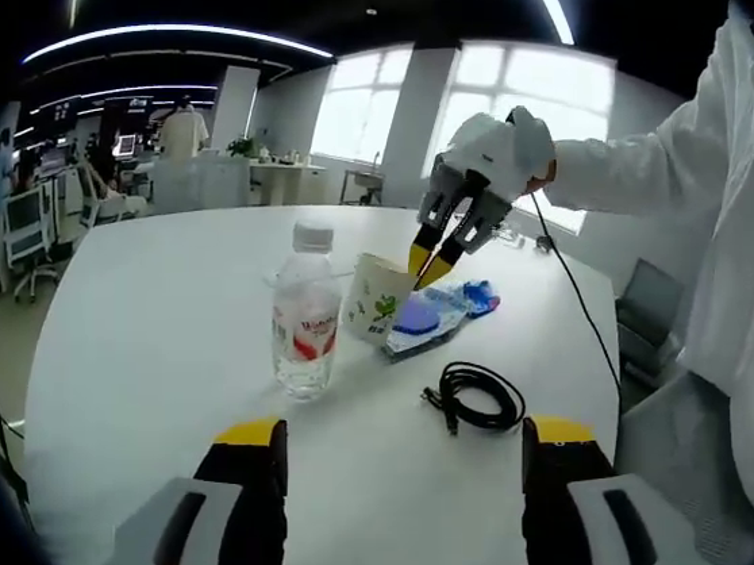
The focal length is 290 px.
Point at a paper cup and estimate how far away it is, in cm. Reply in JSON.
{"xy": [380, 289], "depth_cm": 27.3}
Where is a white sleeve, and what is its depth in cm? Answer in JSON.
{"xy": [633, 170], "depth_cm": 22.2}
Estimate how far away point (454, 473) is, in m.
0.228
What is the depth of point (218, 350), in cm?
28.5
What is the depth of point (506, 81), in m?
2.111
